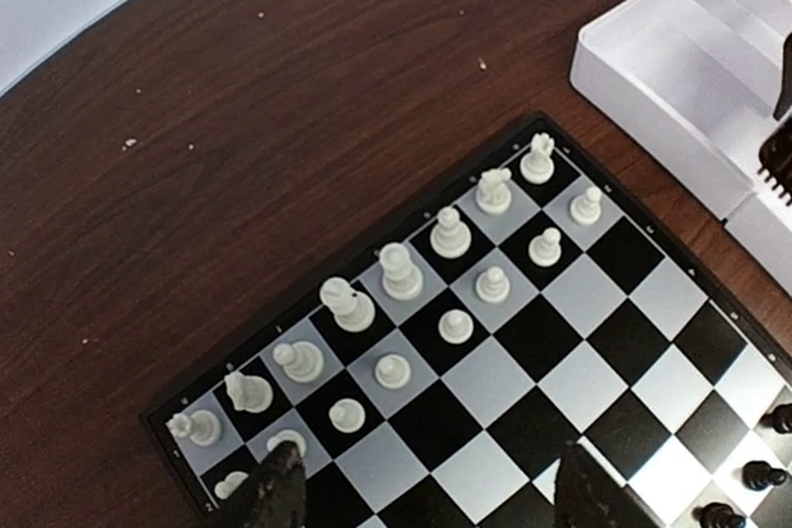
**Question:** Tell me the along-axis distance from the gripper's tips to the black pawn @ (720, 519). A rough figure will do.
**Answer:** 4 centimetres

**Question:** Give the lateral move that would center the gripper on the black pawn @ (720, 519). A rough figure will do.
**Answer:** Right 13 centimetres

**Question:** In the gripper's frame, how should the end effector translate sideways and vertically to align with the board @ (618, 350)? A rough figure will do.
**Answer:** Right 9 centimetres and down 7 centimetres

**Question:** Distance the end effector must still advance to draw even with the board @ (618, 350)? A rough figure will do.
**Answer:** 11 centimetres

